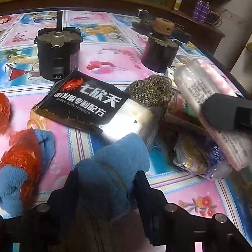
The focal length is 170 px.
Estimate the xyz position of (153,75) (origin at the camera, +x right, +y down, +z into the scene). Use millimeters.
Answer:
(34, -61, 201)

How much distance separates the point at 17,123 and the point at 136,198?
0.476 ft

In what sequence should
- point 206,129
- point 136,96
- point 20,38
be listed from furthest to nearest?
1. point 20,38
2. point 136,96
3. point 206,129

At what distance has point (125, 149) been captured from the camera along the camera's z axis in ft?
0.40

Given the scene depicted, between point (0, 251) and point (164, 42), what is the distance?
0.33 metres

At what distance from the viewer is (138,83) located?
18.4cm

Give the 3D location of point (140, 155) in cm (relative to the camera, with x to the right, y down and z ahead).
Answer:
(1.1, 2.2, 12.6)

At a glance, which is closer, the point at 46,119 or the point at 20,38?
the point at 46,119

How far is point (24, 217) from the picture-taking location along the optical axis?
62 millimetres

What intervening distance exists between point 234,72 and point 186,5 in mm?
746

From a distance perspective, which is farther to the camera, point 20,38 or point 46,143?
point 20,38

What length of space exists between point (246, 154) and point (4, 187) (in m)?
0.16

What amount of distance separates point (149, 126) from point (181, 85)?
0.222 ft

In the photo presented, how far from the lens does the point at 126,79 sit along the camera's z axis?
0.840 ft

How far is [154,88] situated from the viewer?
188 mm

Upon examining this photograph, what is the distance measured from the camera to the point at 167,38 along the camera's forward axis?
28.9 cm

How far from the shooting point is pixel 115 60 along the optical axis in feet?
0.94

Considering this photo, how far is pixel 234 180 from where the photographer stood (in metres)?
0.19

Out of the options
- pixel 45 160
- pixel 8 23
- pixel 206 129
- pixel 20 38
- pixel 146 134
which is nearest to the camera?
pixel 206 129

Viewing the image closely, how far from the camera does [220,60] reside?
4.787 feet

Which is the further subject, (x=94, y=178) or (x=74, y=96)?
(x=74, y=96)

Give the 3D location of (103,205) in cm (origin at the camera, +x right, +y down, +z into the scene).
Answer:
(-1.4, 5.2, 10.4)
